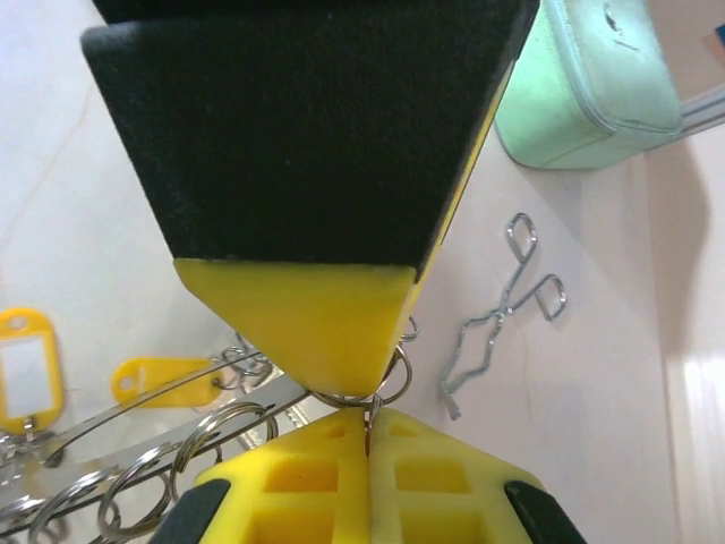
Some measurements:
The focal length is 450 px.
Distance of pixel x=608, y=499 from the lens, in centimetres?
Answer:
41.4
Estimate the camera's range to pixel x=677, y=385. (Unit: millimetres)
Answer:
568
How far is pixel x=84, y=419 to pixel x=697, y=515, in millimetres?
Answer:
634
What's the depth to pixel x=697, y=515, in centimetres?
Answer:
50.6
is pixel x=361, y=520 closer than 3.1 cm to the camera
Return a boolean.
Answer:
False
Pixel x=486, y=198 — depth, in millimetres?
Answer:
393
